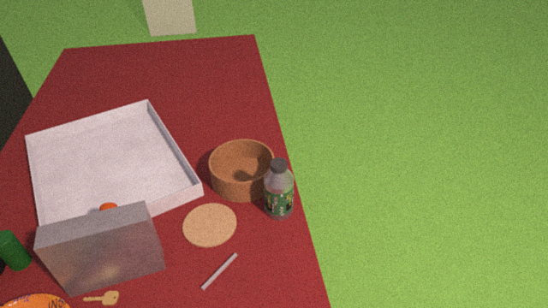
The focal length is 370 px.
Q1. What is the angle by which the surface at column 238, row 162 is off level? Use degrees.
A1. 1°

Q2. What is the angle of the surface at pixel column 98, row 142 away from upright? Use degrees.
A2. 90°

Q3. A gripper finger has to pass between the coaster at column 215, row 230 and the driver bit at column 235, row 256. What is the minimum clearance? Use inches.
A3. 1.3 inches

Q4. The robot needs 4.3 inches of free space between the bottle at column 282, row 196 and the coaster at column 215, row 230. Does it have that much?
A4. no

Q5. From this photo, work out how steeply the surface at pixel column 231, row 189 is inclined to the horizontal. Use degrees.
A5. 90°

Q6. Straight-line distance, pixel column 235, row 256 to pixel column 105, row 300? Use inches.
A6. 8.5 inches

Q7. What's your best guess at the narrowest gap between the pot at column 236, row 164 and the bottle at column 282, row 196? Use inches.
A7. 0.7 inches

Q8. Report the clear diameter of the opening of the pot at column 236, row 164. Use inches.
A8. 5.0 inches

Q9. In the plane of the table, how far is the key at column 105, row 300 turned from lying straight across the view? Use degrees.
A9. 2°

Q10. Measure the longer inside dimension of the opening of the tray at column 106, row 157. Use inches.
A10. 14.2 inches

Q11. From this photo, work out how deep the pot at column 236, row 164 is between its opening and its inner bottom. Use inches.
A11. 2.0 inches

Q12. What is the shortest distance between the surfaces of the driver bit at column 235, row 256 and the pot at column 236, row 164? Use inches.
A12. 4.8 inches

